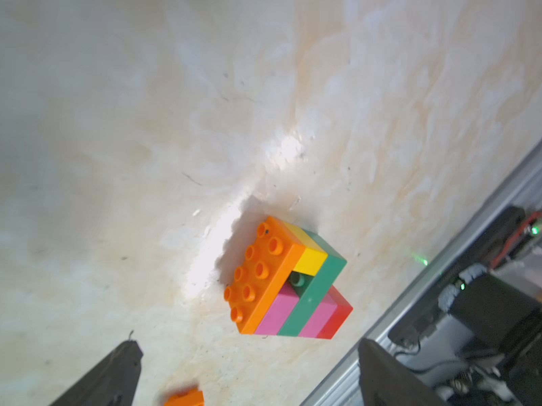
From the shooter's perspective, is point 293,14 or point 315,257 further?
point 315,257

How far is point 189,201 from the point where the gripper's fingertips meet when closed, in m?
0.074

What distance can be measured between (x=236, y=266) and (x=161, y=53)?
0.118 metres

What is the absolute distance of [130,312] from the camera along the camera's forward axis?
13.3 centimetres

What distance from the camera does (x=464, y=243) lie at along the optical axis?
27.6 cm

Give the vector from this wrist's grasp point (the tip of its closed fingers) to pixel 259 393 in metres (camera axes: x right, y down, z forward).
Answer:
(-0.005, 0.135, 0.142)

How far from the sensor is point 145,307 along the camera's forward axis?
0.447 feet

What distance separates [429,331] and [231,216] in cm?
33.2

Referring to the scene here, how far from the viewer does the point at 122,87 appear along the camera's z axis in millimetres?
92

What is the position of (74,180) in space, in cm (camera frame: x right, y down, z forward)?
(-9.0, -0.9, 9.6)

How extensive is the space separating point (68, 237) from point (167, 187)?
0.053m

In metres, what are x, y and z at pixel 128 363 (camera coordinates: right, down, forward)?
(-0.053, 0.056, 0.077)

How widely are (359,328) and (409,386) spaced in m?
0.221

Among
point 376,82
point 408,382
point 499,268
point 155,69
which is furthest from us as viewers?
point 499,268

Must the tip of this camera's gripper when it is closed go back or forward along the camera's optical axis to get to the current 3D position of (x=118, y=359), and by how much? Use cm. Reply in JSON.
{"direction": "back", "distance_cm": 2.0}

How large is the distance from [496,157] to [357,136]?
0.558 ft

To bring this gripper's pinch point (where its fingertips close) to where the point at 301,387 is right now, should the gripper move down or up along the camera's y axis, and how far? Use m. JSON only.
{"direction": "down", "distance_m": 0.151}

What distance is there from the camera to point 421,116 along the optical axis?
0.172m

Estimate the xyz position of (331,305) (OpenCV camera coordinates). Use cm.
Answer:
(4.2, 6.8, 16.4)

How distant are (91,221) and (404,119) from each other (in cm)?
19.8

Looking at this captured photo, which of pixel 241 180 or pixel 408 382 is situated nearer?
pixel 408 382

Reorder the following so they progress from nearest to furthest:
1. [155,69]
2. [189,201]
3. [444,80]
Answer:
[155,69], [189,201], [444,80]

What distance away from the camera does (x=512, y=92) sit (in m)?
0.204

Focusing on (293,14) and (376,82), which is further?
(376,82)

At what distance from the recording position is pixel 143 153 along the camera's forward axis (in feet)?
0.342

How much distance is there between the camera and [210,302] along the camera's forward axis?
0.157 m

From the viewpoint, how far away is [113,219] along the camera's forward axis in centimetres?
10.9
